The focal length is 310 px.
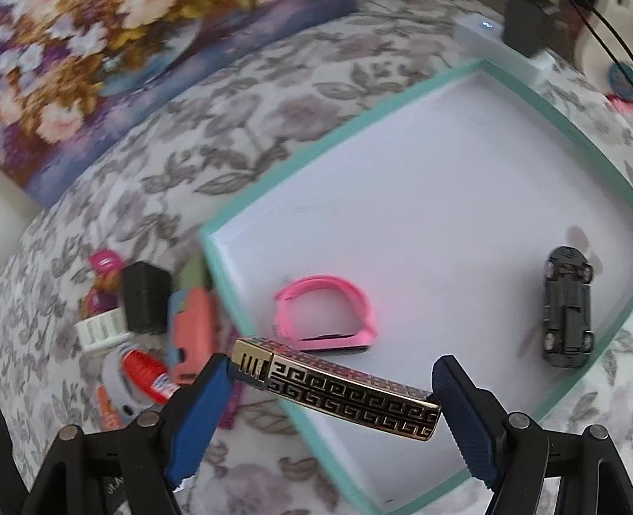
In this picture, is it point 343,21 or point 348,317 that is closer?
point 348,317

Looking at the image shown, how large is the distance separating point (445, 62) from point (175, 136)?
1.028 feet

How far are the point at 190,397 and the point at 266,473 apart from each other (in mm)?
142

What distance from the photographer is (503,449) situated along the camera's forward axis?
0.184 feet

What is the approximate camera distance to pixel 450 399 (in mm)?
90

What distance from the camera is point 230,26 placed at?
11.94 inches

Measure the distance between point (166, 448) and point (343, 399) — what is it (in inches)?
2.62

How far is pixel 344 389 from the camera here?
0.105 metres

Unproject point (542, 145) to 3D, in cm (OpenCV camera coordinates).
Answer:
(19.1, -9.9, 19.8)

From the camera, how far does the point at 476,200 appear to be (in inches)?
7.82

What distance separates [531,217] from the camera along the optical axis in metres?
0.183

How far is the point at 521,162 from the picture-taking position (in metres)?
0.199

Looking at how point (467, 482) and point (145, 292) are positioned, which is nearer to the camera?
point (467, 482)

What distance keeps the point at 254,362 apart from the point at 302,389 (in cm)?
2.1

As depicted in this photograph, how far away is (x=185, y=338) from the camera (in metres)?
0.203

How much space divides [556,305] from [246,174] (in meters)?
0.258

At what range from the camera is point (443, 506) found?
13.6 centimetres

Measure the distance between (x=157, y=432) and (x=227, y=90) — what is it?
1.200 feet

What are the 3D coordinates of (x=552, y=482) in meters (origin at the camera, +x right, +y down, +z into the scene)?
(0.159, 0.151, 0.117)

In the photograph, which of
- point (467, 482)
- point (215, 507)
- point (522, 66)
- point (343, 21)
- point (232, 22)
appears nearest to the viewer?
point (467, 482)

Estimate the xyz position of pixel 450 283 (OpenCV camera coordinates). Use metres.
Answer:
(0.087, 0.016, 0.185)

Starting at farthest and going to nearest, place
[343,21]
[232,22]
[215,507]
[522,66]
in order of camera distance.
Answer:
1. [343,21]
2. [232,22]
3. [522,66]
4. [215,507]

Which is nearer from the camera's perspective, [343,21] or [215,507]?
[215,507]
